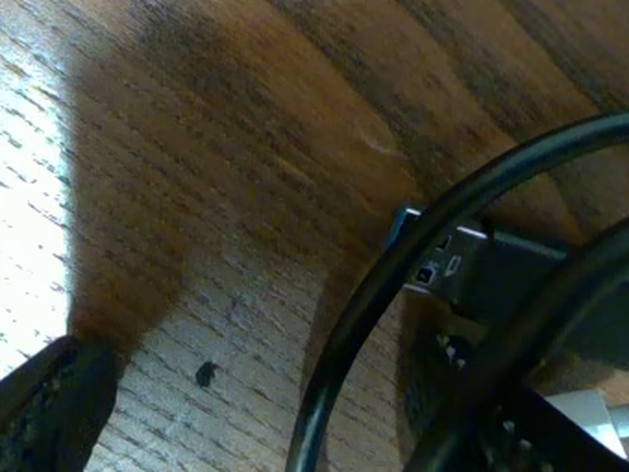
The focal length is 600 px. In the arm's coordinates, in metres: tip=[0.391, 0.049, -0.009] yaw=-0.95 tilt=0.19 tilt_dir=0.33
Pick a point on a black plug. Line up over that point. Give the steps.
Black plug: pixel (505, 278)
Going straight down, the gripper lands at: (253, 363)
Offset right in the image ≈ 0.038 m
Offset up in the image ≈ 0.017 m
Image right, in the arm's axes = (cos(yaw), sin(yaw)) = (cos(-0.95), sin(-0.95)) = (0.582, -0.813)
Image up, in the arm's axes = (-sin(yaw), cos(yaw)) = (0.813, 0.582)
Move = offset right * image right + offset up * image up = 0.038 * (0.582, -0.813) + 0.017 * (0.813, 0.582) = (0.036, -0.021) m
Goal = tip + move = (0.391, 0.049) + (0.036, -0.021) = (0.427, 0.028) m
Length of the move = sqrt(0.036^2 + (-0.021)^2) = 0.042 m
Lined up to begin with (within 0.02 m)? 0.042 >= 0.02, so no
